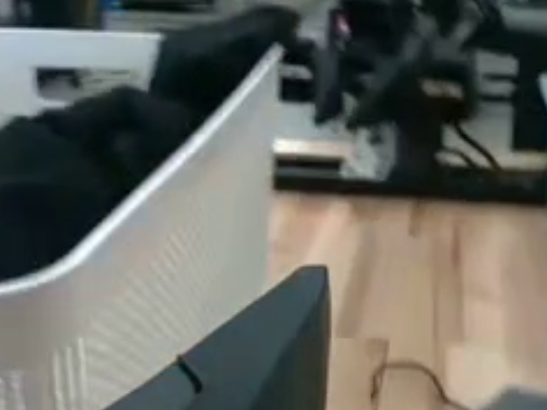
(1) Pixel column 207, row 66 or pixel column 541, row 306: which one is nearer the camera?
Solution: pixel column 207, row 66
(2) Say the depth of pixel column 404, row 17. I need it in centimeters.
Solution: 64.5
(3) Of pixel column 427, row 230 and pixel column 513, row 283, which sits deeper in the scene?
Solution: pixel column 427, row 230
